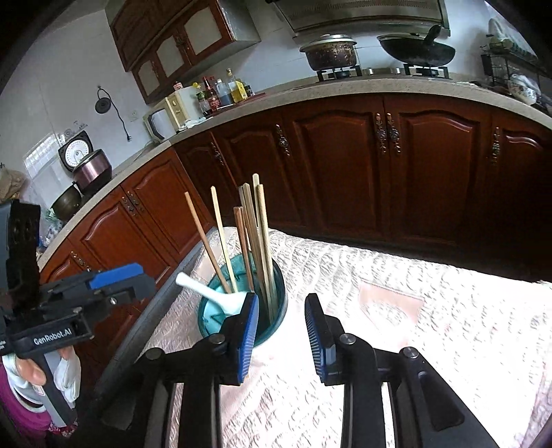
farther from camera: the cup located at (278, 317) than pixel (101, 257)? No.
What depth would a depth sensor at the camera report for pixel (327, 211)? ~97.8 centimetres.
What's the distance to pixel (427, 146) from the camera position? ~52.8 centimetres.
